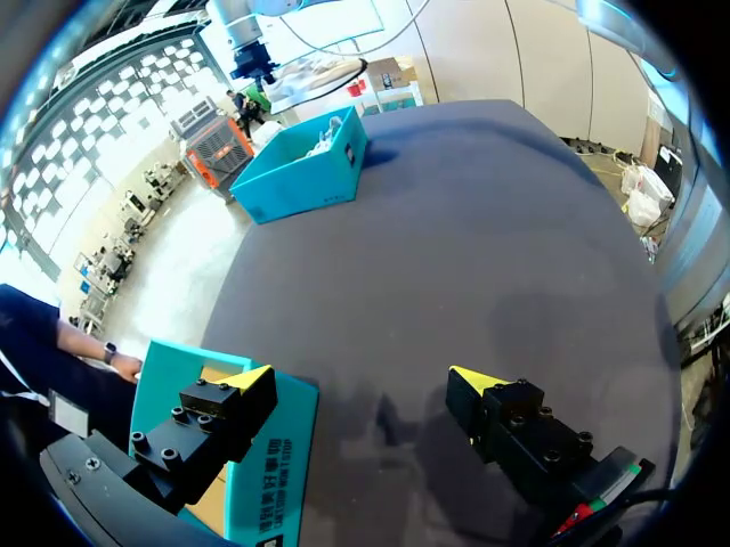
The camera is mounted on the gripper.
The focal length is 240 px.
Operator: From where this photo was taken, how far away is the spot at (293, 220)? (in metres) Reply in plain English.
Robot: 0.582 m, roughly.
Operator: Which one's nearer, the spot at (408, 247) or the spot at (427, 170)? Reply in plain English.
Robot: The spot at (408, 247) is closest.
Operator: If I'm looking through this camera, how far away is the spot at (178, 172)? (in metres) Reply in plain English.
Robot: 5.348 m.
Operator: If I'm looking through this camera, how far away is the spot at (308, 316)? (in metres) Reply in plain English.
Robot: Roughly 0.400 m from the viewpoint.
Operator: Tell me the distance between the camera and the spot at (483, 443). (in metres) Reply in plain English.
Robot: Its depth is about 0.063 m.
Operator: Guess how far the spot at (478, 234) is from the lens. (in metres) Reply in plain English.
Robot: Around 0.377 m.
Operator: What is the true 3D distance from the spot at (293, 220) to the spot at (308, 316)? (in metres) Reply in plain English.
Robot: About 0.291 m, straight-line.
